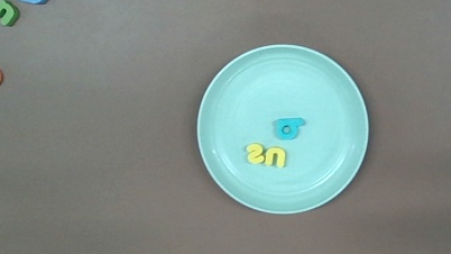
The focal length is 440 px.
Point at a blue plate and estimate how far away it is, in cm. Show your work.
Position in the image: (273, 83)
Endpoints: (198, 129), (367, 129)
Span in pixels = 367 − 198 = 169 px
True span ≈ 19.8 cm
Depth = focal length × true span / span in pixels = 440 × 19.8 / 169 = 51.6 cm
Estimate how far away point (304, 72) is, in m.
0.507
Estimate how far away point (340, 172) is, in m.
0.522
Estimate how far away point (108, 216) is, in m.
0.563
